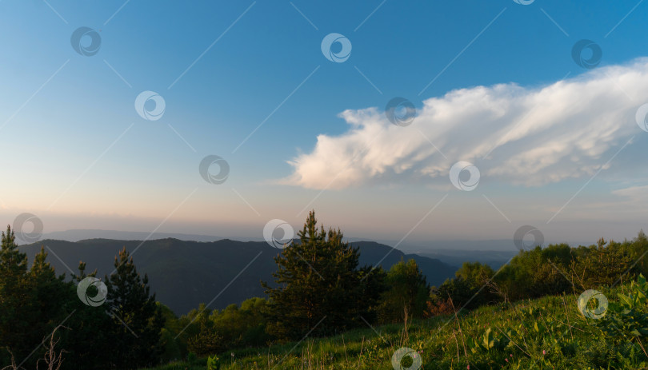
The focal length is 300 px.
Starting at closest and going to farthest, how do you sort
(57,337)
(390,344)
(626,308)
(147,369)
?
(626,308)
(390,344)
(147,369)
(57,337)

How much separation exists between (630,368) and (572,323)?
93.9 inches

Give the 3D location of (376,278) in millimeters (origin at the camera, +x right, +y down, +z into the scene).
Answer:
(6229, 11126, 35312)

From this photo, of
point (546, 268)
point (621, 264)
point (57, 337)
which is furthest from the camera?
point (546, 268)

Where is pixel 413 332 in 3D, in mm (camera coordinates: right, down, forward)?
(2951, 4870, 9828)

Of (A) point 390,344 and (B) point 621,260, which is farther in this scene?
(B) point 621,260

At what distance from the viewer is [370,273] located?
34.5m

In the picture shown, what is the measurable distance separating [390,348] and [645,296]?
450cm

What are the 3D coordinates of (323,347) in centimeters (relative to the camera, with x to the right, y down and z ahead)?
(-1, 464, 848)

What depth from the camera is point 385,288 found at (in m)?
36.1

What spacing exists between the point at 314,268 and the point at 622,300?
23.2 meters

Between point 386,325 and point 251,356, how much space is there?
6564mm

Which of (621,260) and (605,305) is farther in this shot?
(621,260)

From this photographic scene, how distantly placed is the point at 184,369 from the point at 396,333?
712 cm

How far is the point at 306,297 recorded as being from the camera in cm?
2636

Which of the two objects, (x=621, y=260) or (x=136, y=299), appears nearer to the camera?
(x=136, y=299)

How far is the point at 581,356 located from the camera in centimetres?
399

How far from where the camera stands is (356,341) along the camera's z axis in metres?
9.62

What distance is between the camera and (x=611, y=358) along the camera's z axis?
396 cm

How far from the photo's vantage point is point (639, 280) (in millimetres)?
5121

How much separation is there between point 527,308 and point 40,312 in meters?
32.6

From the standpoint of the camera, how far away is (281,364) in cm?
768

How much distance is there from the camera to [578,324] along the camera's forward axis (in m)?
5.49
